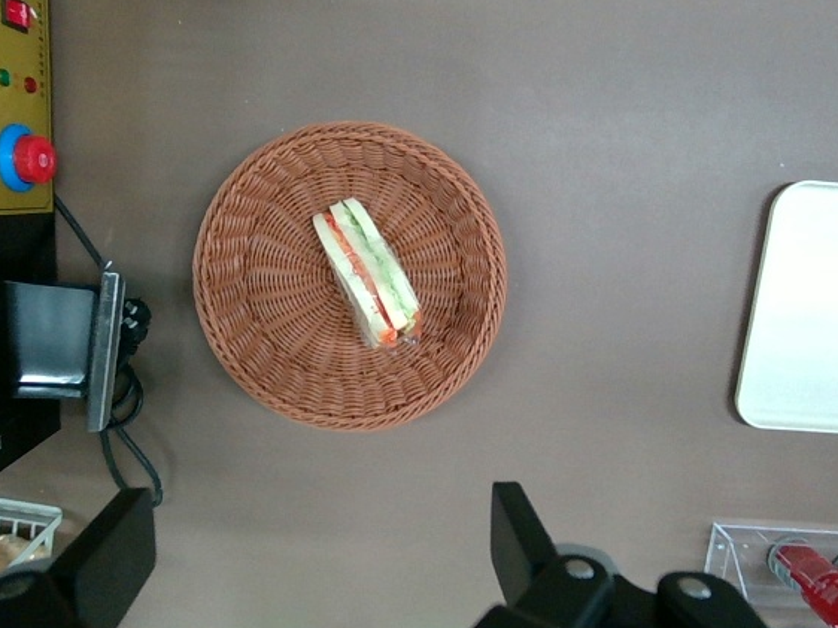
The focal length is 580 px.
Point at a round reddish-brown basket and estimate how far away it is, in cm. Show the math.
Pixel: (270, 330)
Endpoints: (193, 276), (506, 276)
Span in the image = 506 - 193 = 313 px
Physical span: about 29.4 cm
Depth = focal length * physical span / span in the image = 580 * 29.4 / 313 = 54.5 cm
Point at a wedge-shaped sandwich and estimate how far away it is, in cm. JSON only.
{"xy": [364, 273], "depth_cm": 50.1}
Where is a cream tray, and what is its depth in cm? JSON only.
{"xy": [820, 318], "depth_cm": 61.1}
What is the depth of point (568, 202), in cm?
58.8
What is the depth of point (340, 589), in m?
0.662
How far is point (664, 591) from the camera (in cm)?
9.9
